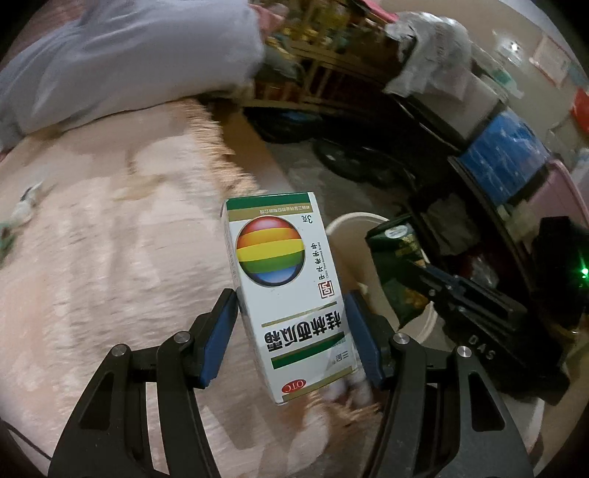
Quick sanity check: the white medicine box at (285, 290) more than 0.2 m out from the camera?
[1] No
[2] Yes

1

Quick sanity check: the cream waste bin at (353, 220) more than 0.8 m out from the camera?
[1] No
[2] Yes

1

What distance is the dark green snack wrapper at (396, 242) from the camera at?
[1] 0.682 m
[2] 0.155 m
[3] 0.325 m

2

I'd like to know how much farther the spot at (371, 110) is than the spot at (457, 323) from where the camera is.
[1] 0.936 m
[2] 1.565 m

1

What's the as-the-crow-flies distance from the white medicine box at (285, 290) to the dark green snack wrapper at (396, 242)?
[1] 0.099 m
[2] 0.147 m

1

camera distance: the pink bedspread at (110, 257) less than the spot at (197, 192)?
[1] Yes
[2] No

1

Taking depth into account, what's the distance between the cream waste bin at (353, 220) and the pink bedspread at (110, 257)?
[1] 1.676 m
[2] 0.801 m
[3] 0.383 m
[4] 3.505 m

3

